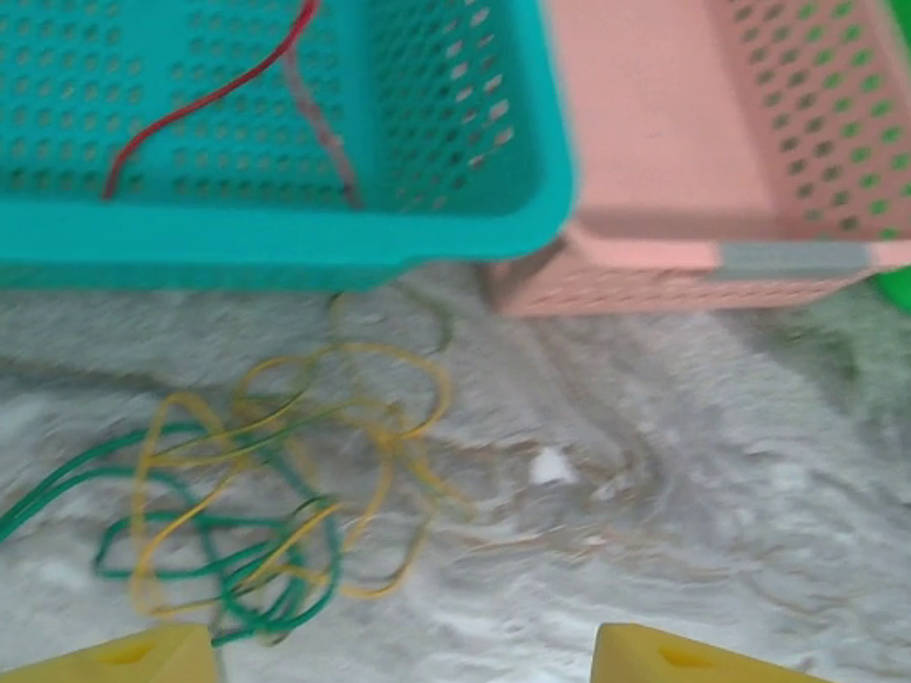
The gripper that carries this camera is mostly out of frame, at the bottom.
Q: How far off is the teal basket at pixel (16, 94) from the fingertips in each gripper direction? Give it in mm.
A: 162mm left, 72mm up, 235mm forward
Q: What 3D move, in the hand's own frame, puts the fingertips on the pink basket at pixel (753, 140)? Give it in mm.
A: 205mm right, 47mm up, 351mm forward
